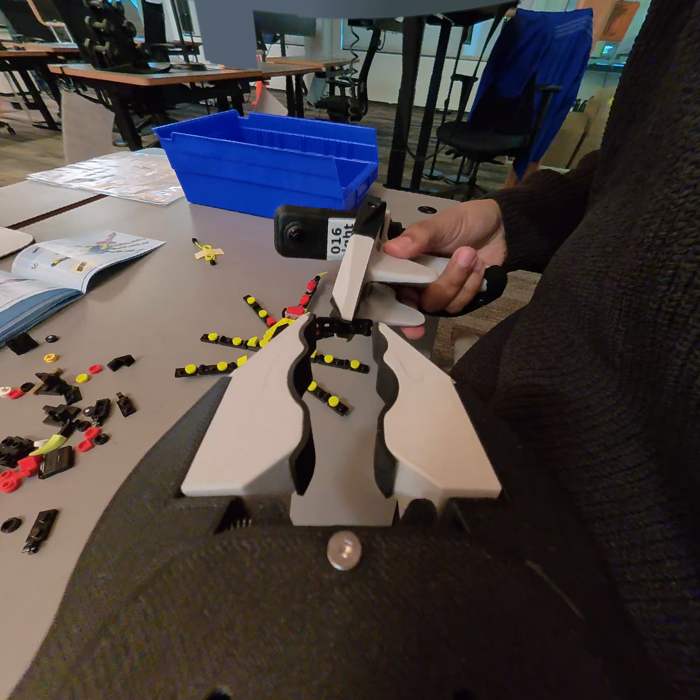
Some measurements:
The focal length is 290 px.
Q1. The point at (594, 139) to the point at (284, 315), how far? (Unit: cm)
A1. Roughly 456.5 cm.

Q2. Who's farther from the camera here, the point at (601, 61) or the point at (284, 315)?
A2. The point at (601, 61).

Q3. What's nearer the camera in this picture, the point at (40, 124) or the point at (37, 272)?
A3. The point at (37, 272).

